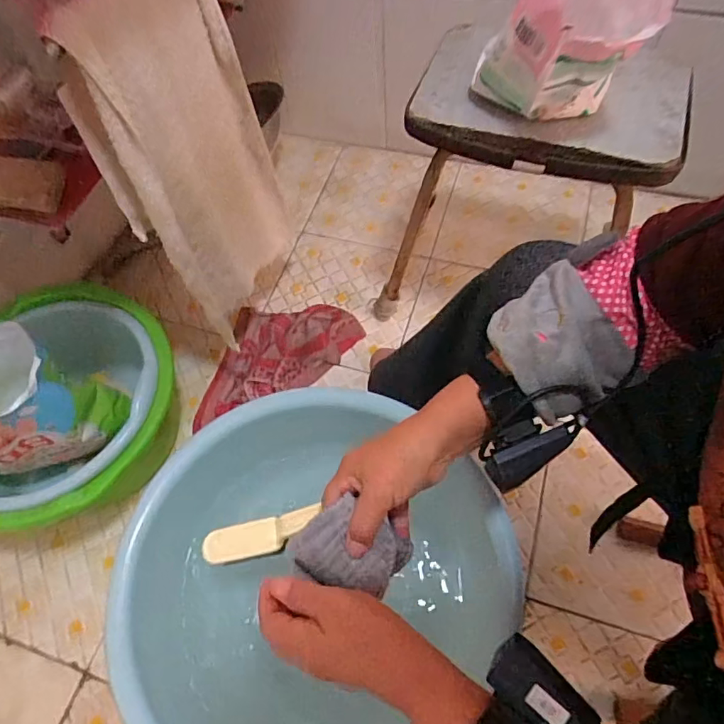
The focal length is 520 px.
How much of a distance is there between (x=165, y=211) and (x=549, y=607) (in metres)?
0.755

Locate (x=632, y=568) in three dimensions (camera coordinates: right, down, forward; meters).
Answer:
(0.403, 0.309, 0.771)

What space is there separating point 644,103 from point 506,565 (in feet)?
1.915

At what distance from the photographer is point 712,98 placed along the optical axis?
675 millimetres

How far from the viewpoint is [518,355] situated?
396 mm

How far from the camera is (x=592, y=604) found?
0.755m

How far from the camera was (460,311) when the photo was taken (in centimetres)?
55.3

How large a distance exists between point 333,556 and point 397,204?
953mm

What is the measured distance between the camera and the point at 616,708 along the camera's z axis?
67.8 cm

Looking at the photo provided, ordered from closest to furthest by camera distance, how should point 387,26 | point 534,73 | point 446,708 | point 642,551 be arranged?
point 446,708, point 534,73, point 642,551, point 387,26

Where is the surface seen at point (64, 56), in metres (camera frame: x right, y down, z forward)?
(-0.260, -0.267, 0.451)

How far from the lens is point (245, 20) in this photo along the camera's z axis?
0.996 metres

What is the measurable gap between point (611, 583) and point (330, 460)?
457 millimetres

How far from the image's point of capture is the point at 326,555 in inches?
16.26

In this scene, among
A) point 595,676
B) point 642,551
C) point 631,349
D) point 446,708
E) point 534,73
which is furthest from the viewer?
point 642,551

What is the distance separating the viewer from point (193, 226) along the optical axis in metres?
0.672

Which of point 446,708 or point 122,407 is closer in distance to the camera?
point 446,708

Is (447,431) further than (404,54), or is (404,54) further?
(404,54)

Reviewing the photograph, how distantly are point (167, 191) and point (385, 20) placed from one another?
677 millimetres

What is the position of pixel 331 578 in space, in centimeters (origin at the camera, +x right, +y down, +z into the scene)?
(-2.5, 17.4, 41.6)

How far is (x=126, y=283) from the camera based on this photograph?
1.124 meters

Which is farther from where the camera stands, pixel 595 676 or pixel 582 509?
pixel 582 509

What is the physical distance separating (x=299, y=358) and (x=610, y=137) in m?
0.601
